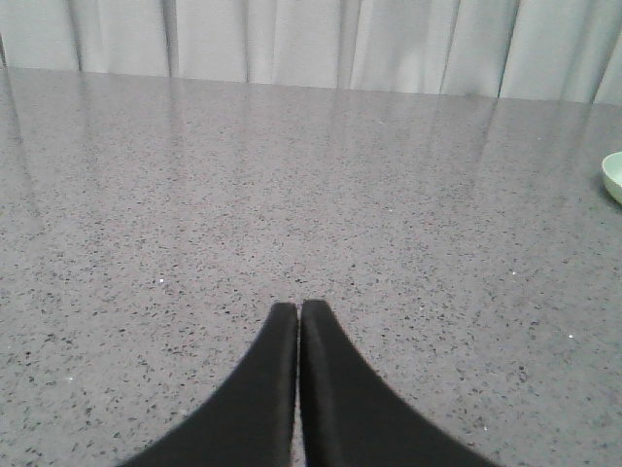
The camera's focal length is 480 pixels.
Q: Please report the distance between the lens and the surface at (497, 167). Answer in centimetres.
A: Around 48.7 centimetres.
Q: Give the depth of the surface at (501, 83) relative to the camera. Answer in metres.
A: Around 0.754 metres.
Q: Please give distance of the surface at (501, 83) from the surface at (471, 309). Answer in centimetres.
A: Around 58.0 centimetres.
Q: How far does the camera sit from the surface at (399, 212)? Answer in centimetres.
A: Around 38.7 centimetres.
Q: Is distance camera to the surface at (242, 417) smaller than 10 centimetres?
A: Yep.
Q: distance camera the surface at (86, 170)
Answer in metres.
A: Around 0.423 metres.
